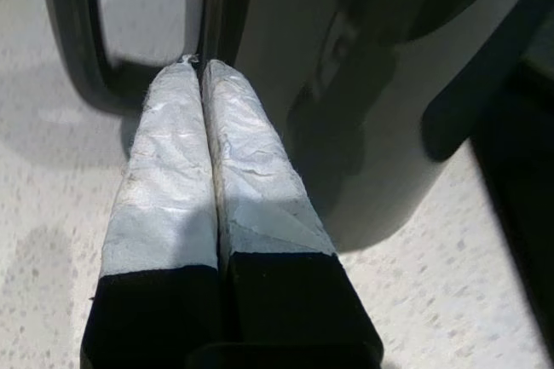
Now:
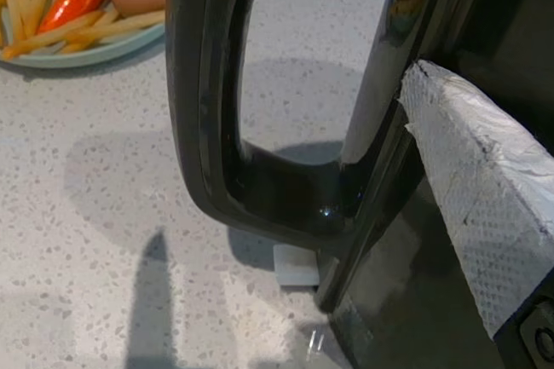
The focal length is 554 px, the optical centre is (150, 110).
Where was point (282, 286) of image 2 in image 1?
hidden
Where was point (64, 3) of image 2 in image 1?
out of view
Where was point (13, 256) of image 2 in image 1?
out of view
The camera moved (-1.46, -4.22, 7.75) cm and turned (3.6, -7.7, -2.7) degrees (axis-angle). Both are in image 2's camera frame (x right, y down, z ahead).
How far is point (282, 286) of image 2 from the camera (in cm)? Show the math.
Match in image 1: hidden, so can't triangulate
Depth by eye ≈ 25.9 cm
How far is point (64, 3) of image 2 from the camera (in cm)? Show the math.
Match in image 1: out of view, so can't triangulate
Depth by eye ≈ 37.3 cm
